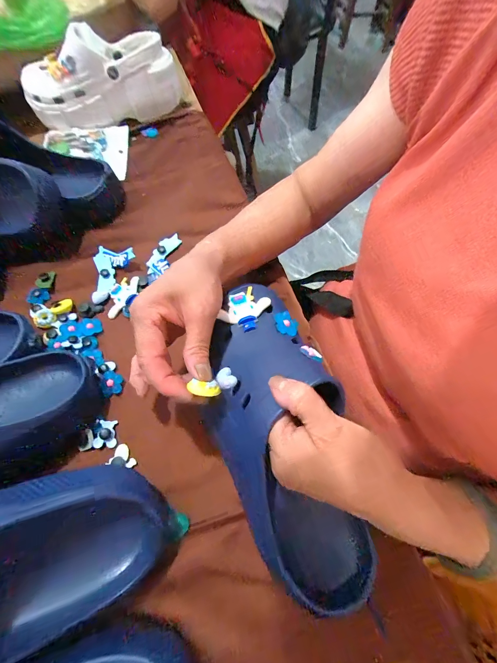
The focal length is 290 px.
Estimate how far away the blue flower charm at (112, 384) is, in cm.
31.0
